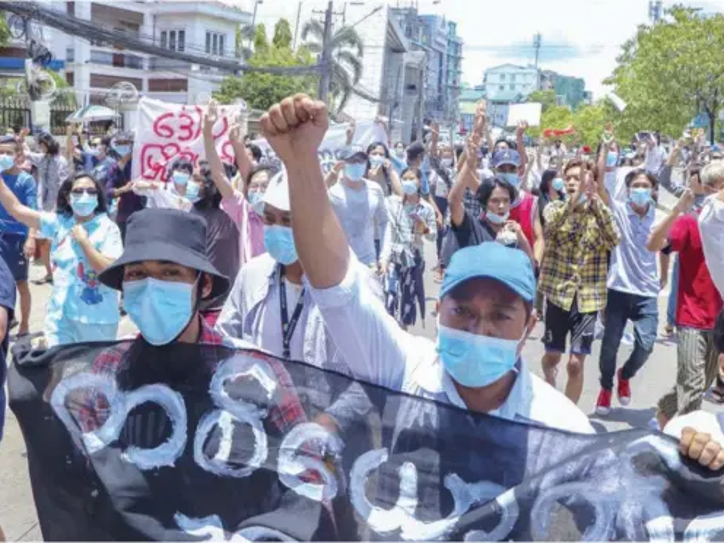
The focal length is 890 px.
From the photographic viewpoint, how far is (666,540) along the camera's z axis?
6.33 feet

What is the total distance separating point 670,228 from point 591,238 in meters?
0.56

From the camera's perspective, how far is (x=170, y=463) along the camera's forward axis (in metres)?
2.32

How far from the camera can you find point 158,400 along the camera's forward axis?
2.38m

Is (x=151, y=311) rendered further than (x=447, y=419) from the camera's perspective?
Yes

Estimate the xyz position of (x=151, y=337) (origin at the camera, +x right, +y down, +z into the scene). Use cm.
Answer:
(-58, 18, 247)

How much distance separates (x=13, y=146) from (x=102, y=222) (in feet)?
10.8

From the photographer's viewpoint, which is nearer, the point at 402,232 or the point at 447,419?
the point at 447,419

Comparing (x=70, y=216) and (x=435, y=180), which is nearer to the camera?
(x=70, y=216)

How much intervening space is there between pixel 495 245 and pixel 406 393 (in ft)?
1.44

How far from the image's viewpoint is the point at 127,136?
1053cm

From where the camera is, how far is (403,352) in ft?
7.48

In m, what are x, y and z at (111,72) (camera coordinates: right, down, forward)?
(-15.60, -12.43, 56.18)

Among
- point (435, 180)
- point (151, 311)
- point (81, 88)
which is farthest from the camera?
point (81, 88)

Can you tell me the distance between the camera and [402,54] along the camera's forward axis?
232 feet

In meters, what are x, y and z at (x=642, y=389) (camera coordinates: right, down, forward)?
(2.09, 0.87, 6.58)

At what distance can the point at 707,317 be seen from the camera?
489 centimetres

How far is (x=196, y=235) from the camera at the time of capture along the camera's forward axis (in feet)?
8.82

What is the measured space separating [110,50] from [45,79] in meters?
36.9

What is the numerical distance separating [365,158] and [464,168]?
137 cm

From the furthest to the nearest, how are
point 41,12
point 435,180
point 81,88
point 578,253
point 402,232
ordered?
point 81,88
point 41,12
point 435,180
point 402,232
point 578,253

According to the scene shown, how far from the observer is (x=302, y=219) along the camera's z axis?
2100 mm

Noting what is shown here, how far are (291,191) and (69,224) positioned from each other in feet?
11.1
